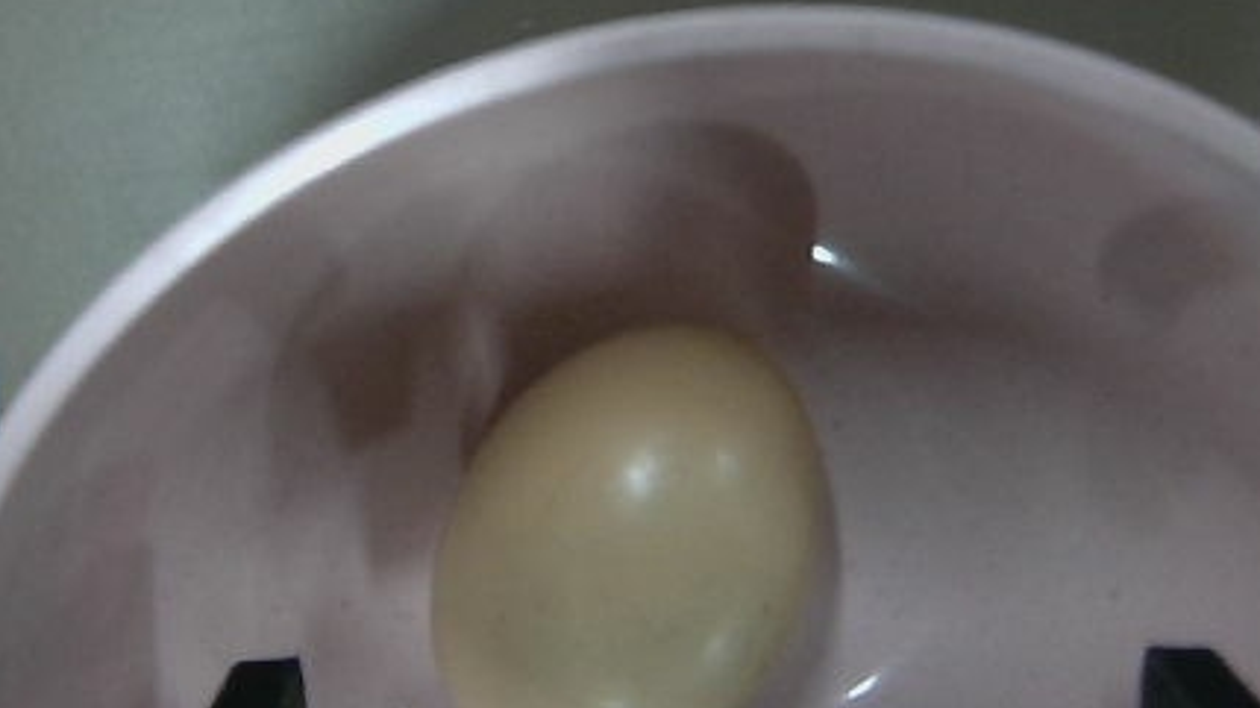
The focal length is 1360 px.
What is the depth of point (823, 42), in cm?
10.2
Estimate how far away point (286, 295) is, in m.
0.144
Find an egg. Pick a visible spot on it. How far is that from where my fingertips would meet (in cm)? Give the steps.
Where the fingertips would meet: pixel (712, 690), depth ≈ 16.0 cm
Egg: pixel (638, 547), depth ≈ 14.7 cm
Ahead = object depth − fingertip depth = 14.7 − 16.0 = -1.3 cm
Right of the fingertips ≈ -0.9 cm
Down from the fingertips ≈ -2.0 cm
Total distance = √(ahead² + right² + down²) = √((-1.3)² + (-0.9)² + (-2.0)²) = 2.5 cm
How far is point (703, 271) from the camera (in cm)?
17.0
